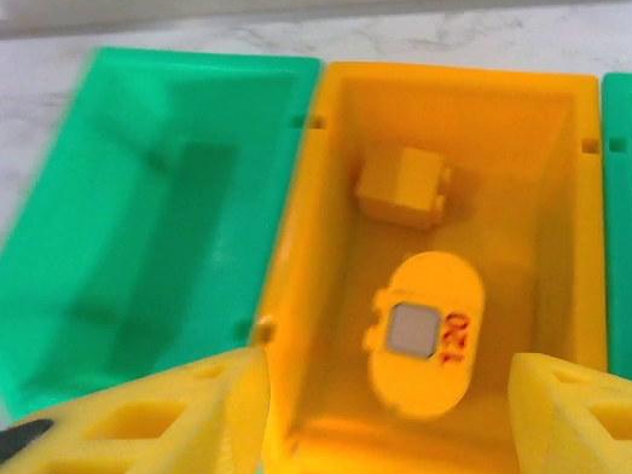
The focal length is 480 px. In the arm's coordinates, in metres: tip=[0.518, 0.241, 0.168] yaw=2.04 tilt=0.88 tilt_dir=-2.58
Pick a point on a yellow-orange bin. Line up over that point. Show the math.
Yellow-orange bin: pixel (568, 213)
Going straight down, the gripper lands at: (419, 397)
Offset right in the image ≈ 0.063 m
Offset up in the image ≈ 0.069 m
Image right, in the arm's axes = (cos(yaw), sin(yaw)) = (cos(2.04), sin(2.04)) = (-0.452, 0.892)
Image up, in the arm's axes = (-sin(yaw), cos(yaw)) = (-0.892, -0.452)
Move = offset right × image right + offset up × image up = 0.063 × (-0.452, 0.892) + 0.069 × (-0.892, -0.452) = (-0.090, 0.025) m
Goal = tip + move = (0.518, 0.241) + (-0.090, 0.025) = (0.428, 0.266) m
Distance to move = √((-0.090)² + 0.025²) = 0.093 m
Lined up already (within 0.02 m)? 0.093 ≥ 0.02, so no
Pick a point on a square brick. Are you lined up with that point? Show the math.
Square brick: pixel (405, 189)
Going straight down, the gripper lands at: (419, 397)
Offset right in the image ≈ -0.006 m
Offset up in the image ≈ 0.096 m
Image right, in the arm's axes = (cos(yaw), sin(yaw)) = (cos(2.04), sin(2.04)) = (-0.452, 0.892)
Image up, in the arm's axes = (-sin(yaw), cos(yaw)) = (-0.892, -0.452)
Move = offset right × image right + offset up × image up = -0.006 × (-0.452, 0.892) + 0.096 × (-0.892, -0.452) = (-0.083, -0.049) m
Goal = tip + move = (0.518, 0.241) + (-0.083, -0.049) = (0.435, 0.192) m
Distance to move = √((-0.083)² + (-0.049)²) = 0.096 m
Lined up (within 0.02 m)? 0.096 ≥ 0.02, so no
